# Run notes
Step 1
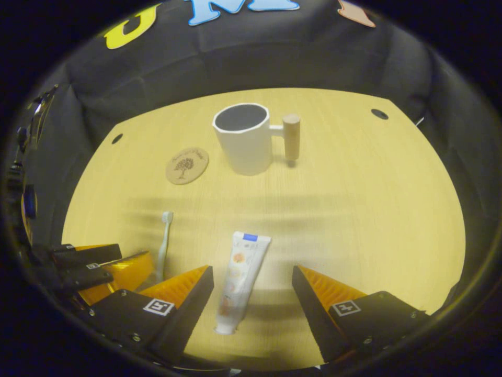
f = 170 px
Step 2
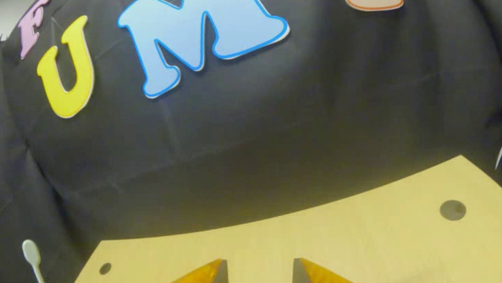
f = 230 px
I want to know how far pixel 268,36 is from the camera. Around 14.3 inches.
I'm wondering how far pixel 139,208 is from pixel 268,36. Around 22.1 inches.
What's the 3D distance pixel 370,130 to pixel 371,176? Around 4.5 inches.
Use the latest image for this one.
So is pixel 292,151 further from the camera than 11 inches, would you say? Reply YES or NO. YES.
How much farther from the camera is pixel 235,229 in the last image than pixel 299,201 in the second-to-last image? 9.4 inches.
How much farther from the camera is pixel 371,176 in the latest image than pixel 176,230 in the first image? 8.4 inches.
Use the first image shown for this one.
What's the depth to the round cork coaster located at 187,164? Around 10.6 inches.
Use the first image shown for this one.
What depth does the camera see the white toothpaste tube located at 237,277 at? Around 6.3 inches.
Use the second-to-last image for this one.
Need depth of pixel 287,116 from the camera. Around 6.8 inches.
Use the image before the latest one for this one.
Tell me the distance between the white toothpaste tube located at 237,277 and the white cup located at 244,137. Around 6.7 inches.
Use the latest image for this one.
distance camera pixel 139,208 Around 21.5 inches.
